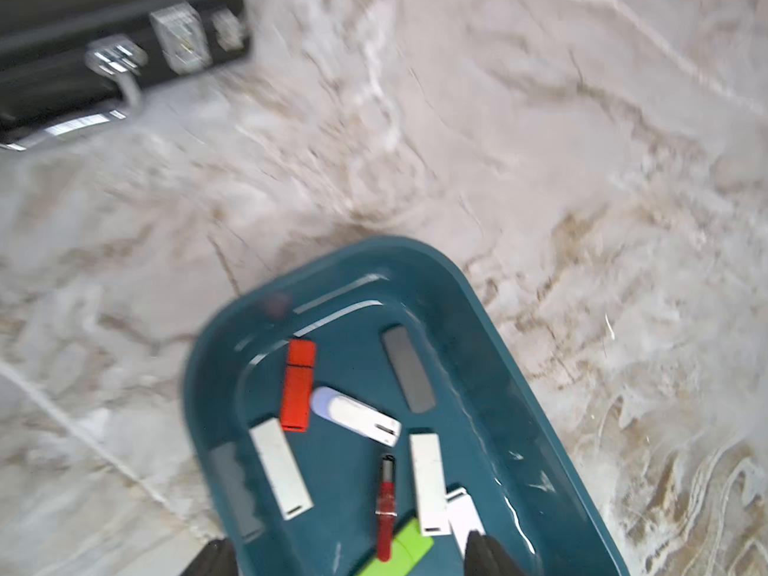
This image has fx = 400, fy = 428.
remaining gripper advance to the pale flash drive at pixel (332, 405) (cm): 14.1
the pale flash drive at pixel (332, 405) horizontal side vs hand: left
